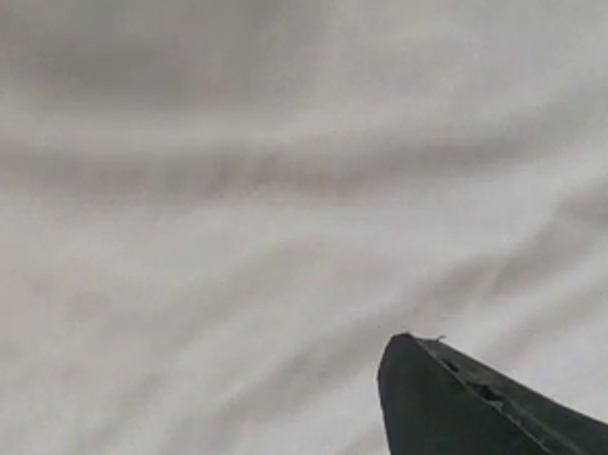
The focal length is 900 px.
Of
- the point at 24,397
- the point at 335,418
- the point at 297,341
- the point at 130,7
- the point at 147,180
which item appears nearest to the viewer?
the point at 130,7

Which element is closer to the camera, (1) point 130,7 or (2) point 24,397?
(1) point 130,7

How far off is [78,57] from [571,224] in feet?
0.46

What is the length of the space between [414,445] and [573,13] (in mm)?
110

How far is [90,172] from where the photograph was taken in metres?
0.18

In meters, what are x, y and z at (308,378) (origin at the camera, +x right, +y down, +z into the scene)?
(0.000, 0.040, 0.244)

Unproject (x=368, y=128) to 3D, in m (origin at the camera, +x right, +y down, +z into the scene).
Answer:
(0.013, -0.021, 0.200)

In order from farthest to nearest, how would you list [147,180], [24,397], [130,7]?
1. [24,397]
2. [147,180]
3. [130,7]

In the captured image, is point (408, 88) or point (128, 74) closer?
point (128, 74)

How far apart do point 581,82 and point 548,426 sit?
13.1 centimetres

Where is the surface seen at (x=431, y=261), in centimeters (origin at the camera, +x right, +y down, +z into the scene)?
(3.1, 0.9, 23.5)

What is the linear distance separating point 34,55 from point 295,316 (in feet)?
0.33

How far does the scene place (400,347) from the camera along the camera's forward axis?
0.472 ft

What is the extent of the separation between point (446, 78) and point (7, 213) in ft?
0.32

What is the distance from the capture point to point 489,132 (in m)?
0.21

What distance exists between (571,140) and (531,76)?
0.03m

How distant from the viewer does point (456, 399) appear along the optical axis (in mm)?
119

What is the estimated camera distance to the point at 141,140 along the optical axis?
17.8cm

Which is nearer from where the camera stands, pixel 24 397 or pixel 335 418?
pixel 24 397

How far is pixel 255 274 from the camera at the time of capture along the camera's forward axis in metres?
0.21

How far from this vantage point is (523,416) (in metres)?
0.11

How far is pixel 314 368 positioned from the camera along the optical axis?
0.797 feet

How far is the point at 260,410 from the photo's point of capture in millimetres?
245
